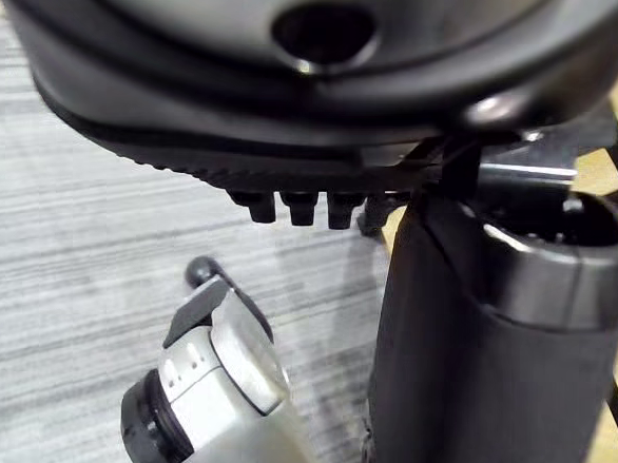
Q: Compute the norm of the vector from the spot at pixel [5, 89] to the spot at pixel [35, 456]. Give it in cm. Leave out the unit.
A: 63.2
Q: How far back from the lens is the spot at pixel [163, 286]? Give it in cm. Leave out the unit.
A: 54.3
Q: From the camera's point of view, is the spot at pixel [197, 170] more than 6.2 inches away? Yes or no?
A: no
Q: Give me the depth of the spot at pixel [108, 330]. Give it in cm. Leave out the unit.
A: 51.0
